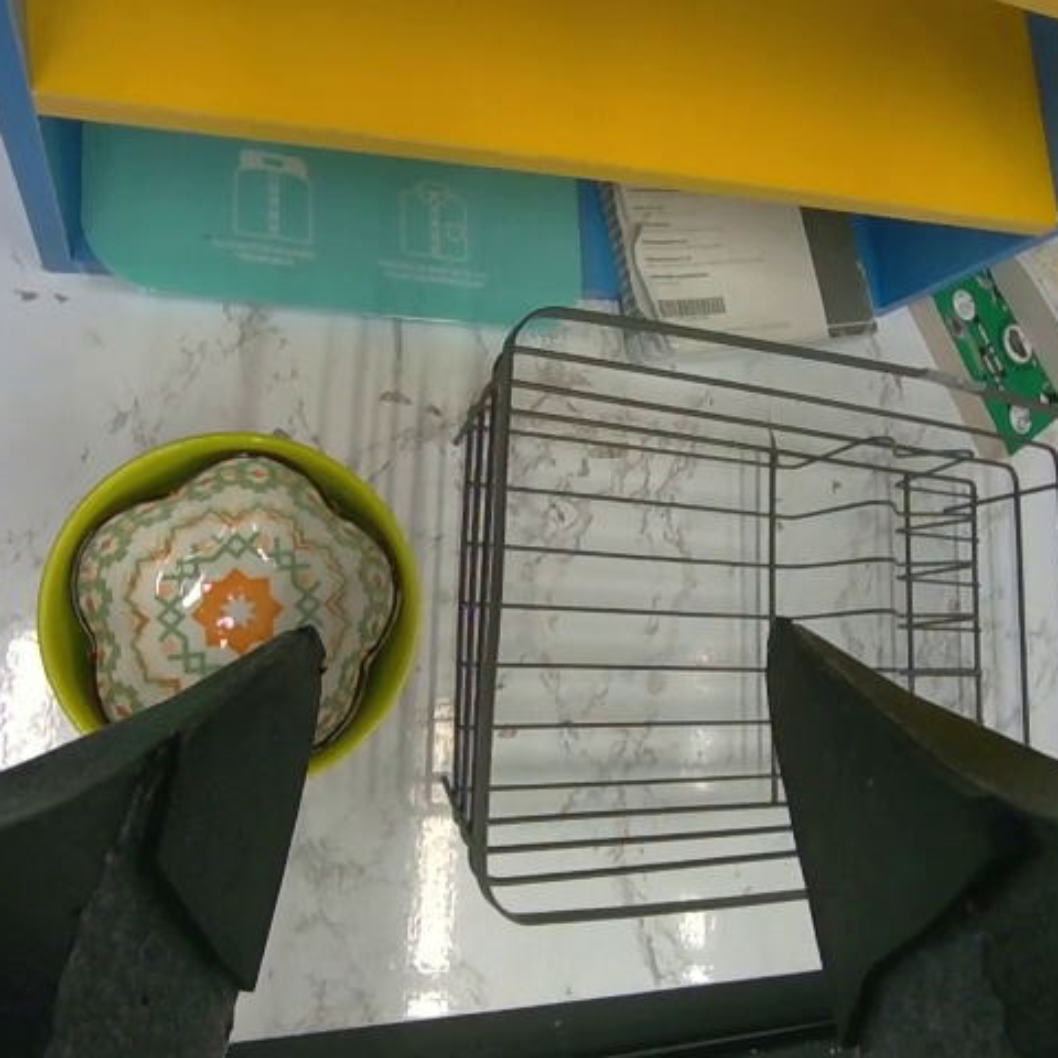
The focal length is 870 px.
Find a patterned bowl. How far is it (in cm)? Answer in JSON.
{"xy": [197, 574], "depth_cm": 29.8}
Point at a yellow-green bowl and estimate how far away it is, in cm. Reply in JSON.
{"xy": [65, 649], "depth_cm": 26.1}
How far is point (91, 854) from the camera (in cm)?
7.5
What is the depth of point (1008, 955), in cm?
6.9
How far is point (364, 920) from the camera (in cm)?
41.5
